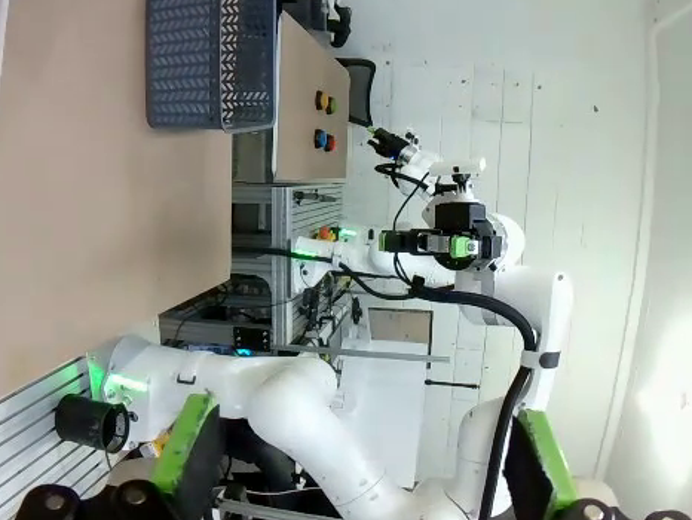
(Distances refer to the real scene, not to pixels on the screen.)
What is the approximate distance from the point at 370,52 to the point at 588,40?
1.240 meters

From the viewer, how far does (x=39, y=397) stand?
2.345 feet

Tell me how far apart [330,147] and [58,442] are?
1635 millimetres

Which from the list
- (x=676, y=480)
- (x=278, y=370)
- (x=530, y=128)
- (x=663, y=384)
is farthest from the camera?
(x=530, y=128)

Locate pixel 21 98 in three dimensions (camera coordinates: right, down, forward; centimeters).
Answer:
(-34.9, -17.7, 49.1)

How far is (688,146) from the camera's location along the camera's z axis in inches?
87.85

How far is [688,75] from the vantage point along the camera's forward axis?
219.1cm

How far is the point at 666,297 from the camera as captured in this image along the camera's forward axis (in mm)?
2421

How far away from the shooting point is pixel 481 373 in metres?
2.835

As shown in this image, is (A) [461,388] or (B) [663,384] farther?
(A) [461,388]

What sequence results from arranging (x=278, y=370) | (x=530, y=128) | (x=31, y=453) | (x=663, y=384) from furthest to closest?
(x=530, y=128), (x=663, y=384), (x=278, y=370), (x=31, y=453)

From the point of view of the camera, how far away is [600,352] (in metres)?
2.798

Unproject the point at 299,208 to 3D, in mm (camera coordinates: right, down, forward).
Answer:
(-177, -195, 2034)

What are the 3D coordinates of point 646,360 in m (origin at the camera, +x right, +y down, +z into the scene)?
(1.629, 0.529, 2.568)

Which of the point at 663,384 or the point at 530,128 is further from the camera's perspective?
the point at 530,128

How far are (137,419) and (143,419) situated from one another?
0.036 ft

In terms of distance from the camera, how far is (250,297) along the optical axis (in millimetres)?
2213

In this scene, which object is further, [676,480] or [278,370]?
[676,480]

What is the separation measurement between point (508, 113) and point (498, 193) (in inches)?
17.56

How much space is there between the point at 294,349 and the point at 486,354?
1280 mm

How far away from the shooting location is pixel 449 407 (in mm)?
2913

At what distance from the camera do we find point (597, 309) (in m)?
2.776

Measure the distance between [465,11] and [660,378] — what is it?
223.3cm
